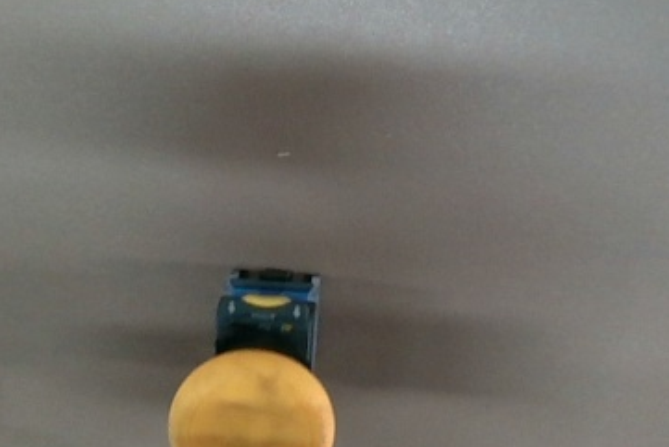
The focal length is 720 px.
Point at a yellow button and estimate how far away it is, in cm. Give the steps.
Location: (252, 412)
Endpoints: (169, 427), (334, 427)
Apparent size = 334 − 169 = 165 px
Real size ≈ 3.8 cm
Distance = focal length × real size / apparent size = 720 × 3.8 / 165 = 16.6 cm
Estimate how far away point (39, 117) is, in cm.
22.3
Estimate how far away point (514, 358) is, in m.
0.247
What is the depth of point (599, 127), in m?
0.226
